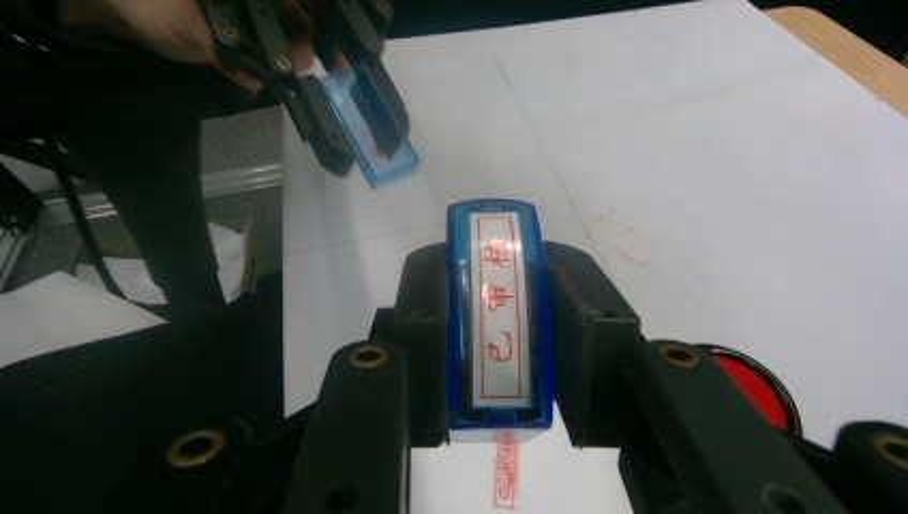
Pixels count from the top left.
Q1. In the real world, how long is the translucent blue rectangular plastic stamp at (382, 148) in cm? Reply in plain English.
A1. It's 5.5 centimetres long.

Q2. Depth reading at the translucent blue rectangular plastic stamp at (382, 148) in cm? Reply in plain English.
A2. Roughly 20.3 centimetres.

